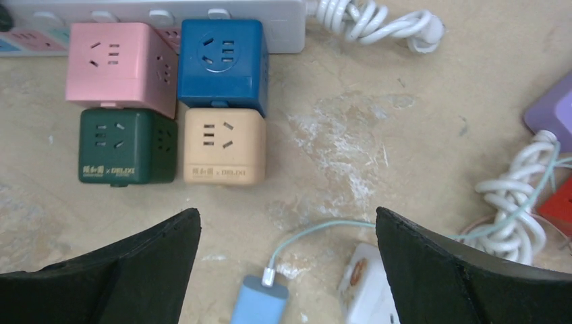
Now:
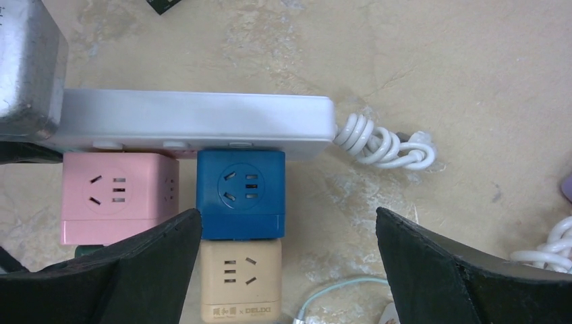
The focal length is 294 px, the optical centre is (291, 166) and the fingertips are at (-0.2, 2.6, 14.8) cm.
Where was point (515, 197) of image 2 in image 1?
[480, 130]
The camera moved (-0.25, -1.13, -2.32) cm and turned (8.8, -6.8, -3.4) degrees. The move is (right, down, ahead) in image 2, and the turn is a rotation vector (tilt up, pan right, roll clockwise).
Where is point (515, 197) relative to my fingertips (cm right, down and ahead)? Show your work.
Same point in image 1: (480, 130)
Lens distortion: small
Without the rotation = (480, 130) rotated by (-8.8, 6.8, 3.4) degrees = (533, 187)
Shift in x = 533 - 515 = 18 px
Pixels from centre = 533 - 291 = 242 px
Depth = (focal length * move right - pixels from centre * move ahead) / shift = (294 * (-0.25) - 242 * (-2.32)) / 18 = (-73.5 - (-561.44)) / 18 = 487.94 / 18 = 27.1 cm
Right of the camera: about 21.0 cm
Down from the camera: about 2.9 cm
From the fingertips = (right, down, depth) - fingertips = (21.0, 2.9, 27.1) - (-0.2, 2.6, 14.8) = (21.2, 0.3, 12.3) cm
Between the fingers? no
